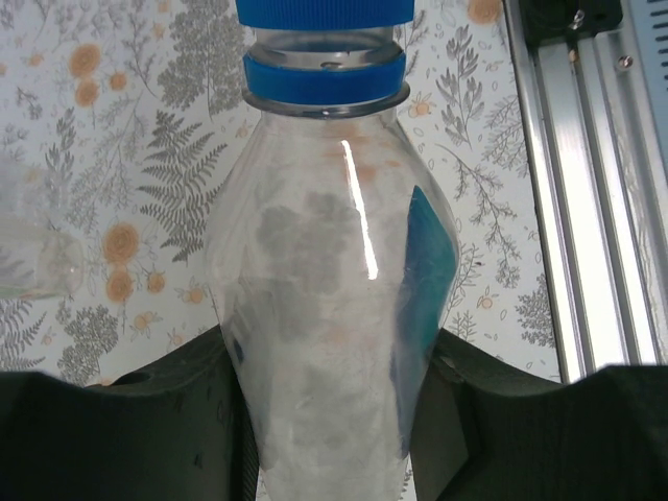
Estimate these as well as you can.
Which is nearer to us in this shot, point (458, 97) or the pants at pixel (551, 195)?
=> no pants in view
how far is it point (32, 236) to point (71, 38)
=> approximately 9 inches
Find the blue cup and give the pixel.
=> not in the image
